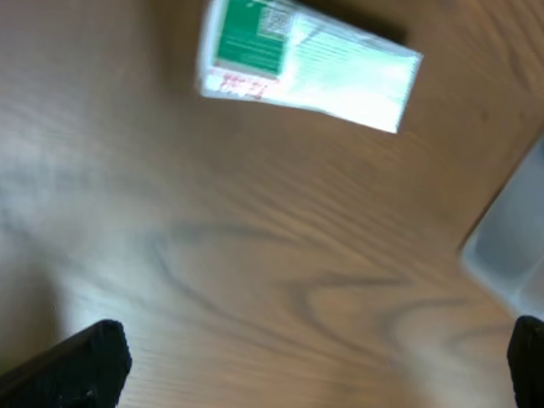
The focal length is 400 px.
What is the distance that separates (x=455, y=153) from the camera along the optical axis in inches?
11.65

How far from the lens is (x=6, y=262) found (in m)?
0.23

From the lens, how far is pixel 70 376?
0.08 meters

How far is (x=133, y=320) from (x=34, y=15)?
0.598 ft

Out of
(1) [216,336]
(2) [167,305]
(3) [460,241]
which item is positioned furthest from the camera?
(3) [460,241]

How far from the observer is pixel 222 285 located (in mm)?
281

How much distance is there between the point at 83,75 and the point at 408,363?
0.35 m

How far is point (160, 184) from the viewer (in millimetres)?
241

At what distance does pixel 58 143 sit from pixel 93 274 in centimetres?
8.1

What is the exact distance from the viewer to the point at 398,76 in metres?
0.23

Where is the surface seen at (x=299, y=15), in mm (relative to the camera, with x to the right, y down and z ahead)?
(14, -94, 199)

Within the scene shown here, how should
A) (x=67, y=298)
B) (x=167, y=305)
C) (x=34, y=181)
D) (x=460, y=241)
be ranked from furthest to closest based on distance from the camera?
1. (x=460, y=241)
2. (x=167, y=305)
3. (x=67, y=298)
4. (x=34, y=181)

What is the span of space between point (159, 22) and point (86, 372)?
0.18m

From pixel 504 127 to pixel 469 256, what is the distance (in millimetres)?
115

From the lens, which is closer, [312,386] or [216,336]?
[216,336]

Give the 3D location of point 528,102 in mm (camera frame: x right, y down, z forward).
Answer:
(202, -80, 297)

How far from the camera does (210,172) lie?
0.25 m

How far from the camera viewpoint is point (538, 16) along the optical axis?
27.1cm

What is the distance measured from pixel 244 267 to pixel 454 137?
7.11 inches

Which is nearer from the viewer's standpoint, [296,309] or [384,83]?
[384,83]

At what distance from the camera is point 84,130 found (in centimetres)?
21.9

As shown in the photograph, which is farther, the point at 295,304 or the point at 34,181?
the point at 295,304

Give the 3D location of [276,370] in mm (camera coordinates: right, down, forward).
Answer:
(5, 134, 327)
